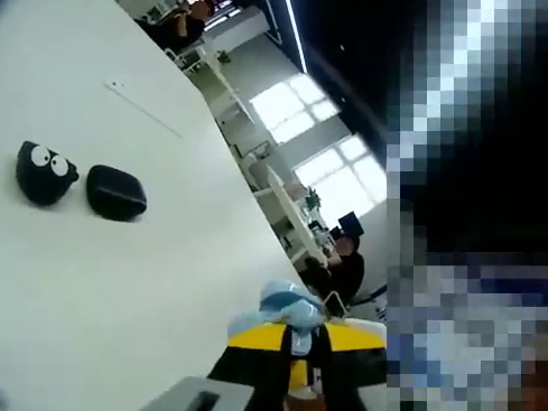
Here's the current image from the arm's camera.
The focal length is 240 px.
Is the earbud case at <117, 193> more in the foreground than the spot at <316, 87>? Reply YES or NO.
YES.

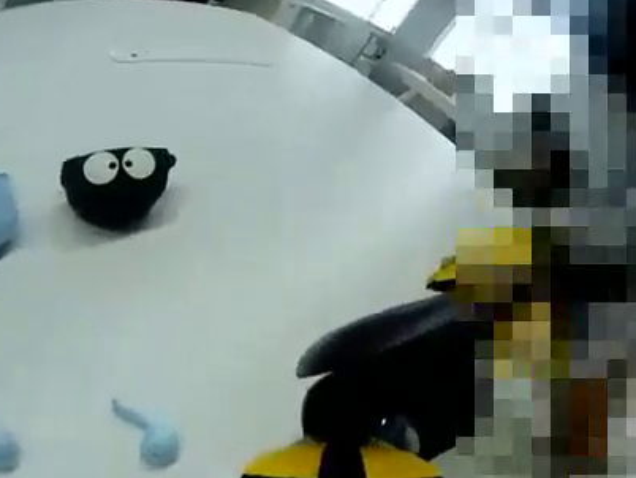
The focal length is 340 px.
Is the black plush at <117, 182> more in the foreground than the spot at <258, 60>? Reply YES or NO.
YES.

